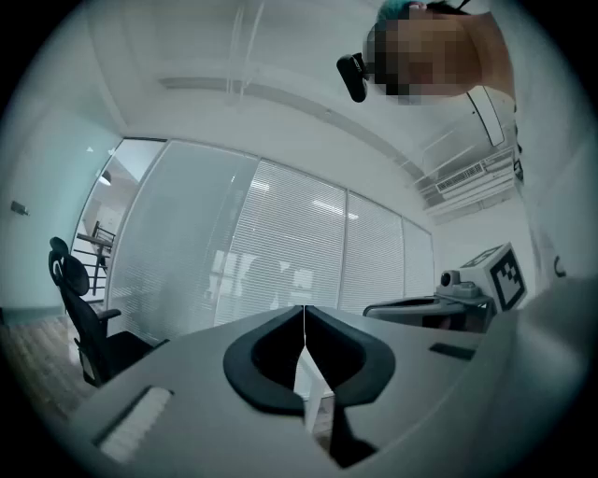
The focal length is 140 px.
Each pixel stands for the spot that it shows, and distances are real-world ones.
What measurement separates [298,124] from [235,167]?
1.07 m

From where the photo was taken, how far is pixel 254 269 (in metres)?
1.09

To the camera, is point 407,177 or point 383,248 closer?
point 383,248

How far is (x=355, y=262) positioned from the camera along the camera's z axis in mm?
1405

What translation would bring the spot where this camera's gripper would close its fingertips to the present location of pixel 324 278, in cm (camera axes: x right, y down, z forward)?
(20.6, 32.1, 115.5)

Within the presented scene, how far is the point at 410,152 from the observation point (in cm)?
177.8

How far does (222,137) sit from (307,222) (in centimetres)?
129.5

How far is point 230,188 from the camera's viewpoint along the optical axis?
1170mm

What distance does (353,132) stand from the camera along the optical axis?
1835 millimetres

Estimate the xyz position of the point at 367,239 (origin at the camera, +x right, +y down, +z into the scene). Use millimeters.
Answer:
(756, 13, 1526)

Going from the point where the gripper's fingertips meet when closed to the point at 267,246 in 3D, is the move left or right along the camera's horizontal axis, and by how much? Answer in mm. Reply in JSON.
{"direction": "left", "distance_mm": 293}

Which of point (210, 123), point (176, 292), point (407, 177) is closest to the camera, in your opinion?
point (176, 292)

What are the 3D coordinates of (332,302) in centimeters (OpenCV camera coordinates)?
(28.6, 60.7, 123.7)

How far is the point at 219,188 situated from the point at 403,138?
2600mm

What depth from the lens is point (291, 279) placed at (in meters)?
1.17

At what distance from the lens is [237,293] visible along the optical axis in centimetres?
101.2

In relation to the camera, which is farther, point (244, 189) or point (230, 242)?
point (244, 189)

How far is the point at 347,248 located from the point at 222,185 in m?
1.35

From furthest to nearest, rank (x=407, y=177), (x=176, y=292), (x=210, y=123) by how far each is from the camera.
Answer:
1. (x=407, y=177)
2. (x=210, y=123)
3. (x=176, y=292)

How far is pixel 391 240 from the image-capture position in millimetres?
1677

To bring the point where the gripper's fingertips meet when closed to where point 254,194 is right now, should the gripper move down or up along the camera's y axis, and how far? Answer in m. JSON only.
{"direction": "up", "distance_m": 0.454}

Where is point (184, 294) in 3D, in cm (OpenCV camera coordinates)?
(-90.8, 43.8, 86.9)

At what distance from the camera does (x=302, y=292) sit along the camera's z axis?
1.17m

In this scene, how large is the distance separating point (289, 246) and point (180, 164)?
134.3 cm

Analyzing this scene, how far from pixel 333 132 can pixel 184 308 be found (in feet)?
8.73

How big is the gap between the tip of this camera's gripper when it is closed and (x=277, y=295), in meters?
1.10
